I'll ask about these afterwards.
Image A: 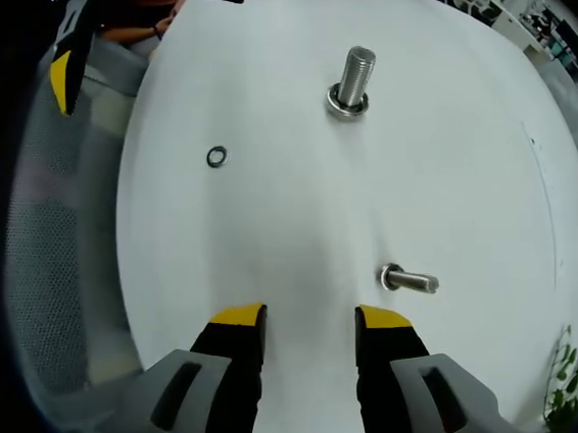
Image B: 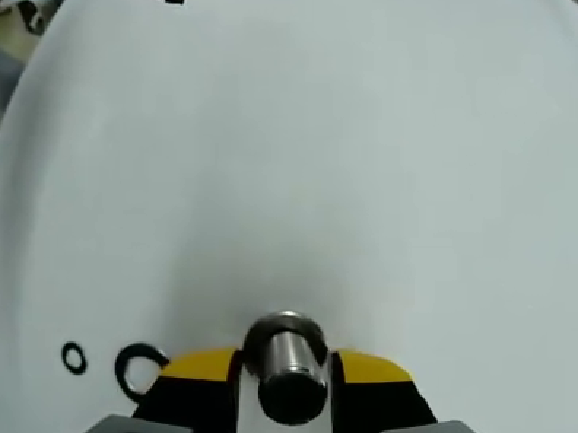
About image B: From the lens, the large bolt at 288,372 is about 7.4 centimeters away.
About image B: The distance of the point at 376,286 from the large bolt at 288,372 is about 7.9 centimeters.
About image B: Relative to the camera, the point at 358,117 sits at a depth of 15.7 centimeters.
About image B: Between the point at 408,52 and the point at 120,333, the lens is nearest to the point at 120,333.
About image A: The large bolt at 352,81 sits 12.6 centimeters from the camera.
